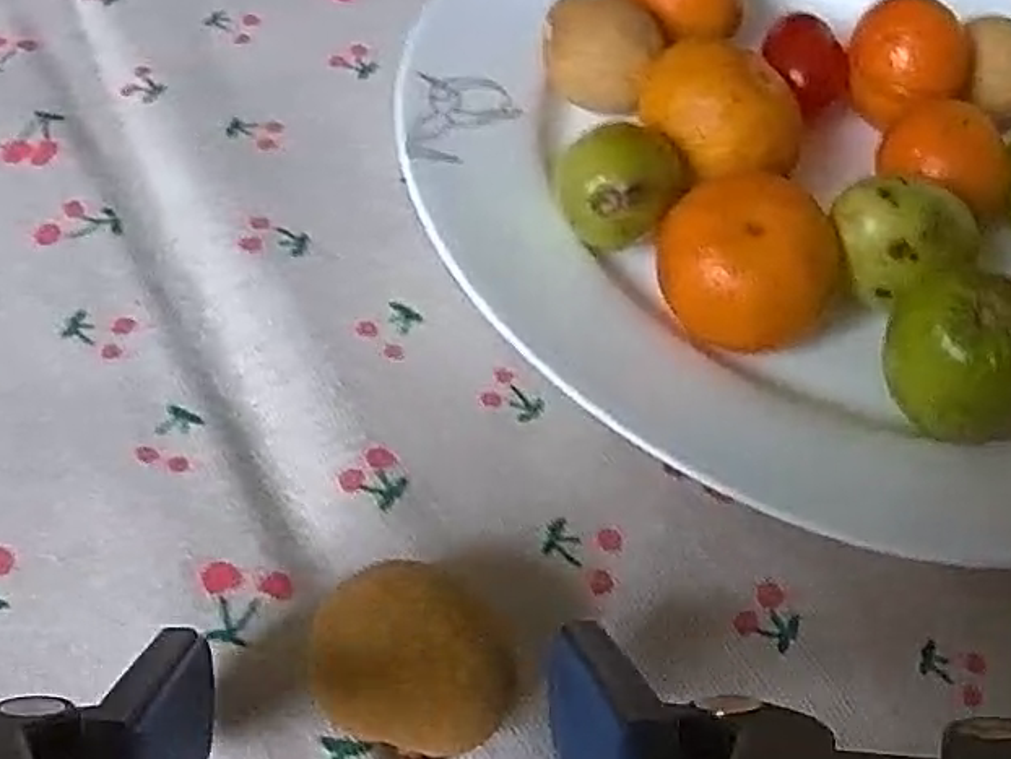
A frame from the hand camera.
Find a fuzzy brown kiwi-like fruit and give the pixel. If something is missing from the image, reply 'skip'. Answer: column 415, row 660
